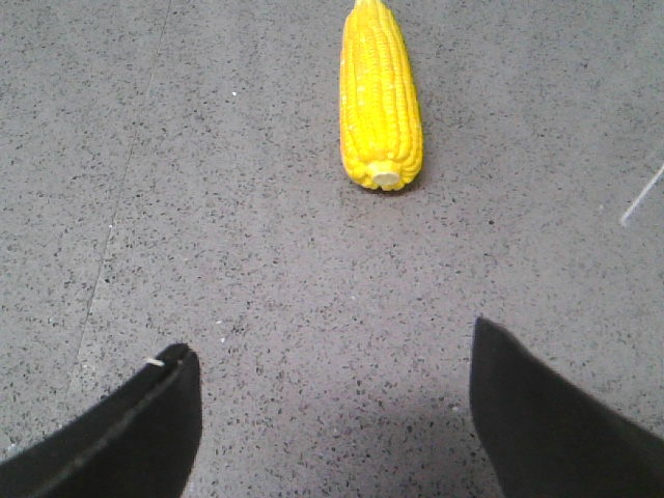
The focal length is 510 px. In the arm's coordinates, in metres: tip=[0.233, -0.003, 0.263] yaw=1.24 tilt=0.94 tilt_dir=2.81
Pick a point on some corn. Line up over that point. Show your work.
Corn: at (379, 108)
Where the gripper would land: (346, 481)
Offset right in the picture ≈ 0.027 m
Offset up in the picture ≈ 0.199 m
Picture right, in the arm's axes = (cos(yaw), sin(yaw)) = (cos(1.24), sin(1.24)) = (0.325, 0.946)
Picture up, in the arm's axes = (-sin(yaw), cos(yaw)) = (-0.946, 0.325)
Move = offset right * picture right + offset up * picture up = 0.027 * (0.325, 0.946) + 0.199 * (-0.946, 0.325) = (-0.179, 0.090) m
Goal = tip + move = (0.233, -0.003) + (-0.179, 0.090) = (0.054, 0.087) m
Length of the move = sqrt((-0.179)^2 + 0.090^2) = 0.200 m
Lined up before moving (within 0.02 m)? 0.200 >= 0.02, so no
